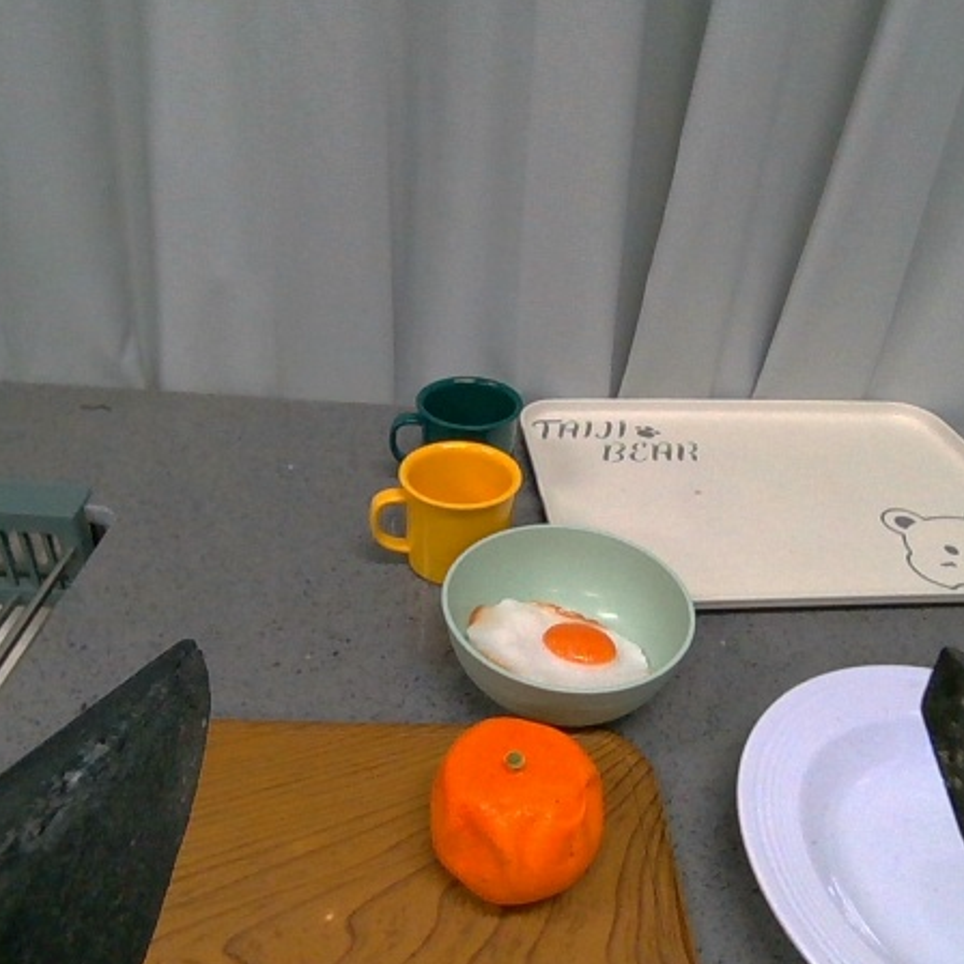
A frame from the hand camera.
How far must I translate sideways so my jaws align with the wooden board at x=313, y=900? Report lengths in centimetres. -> For the wooden board at x=313, y=900: 8.0 centimetres left.
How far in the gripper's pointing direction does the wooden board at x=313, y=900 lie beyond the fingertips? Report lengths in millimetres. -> Estimated 149 millimetres.
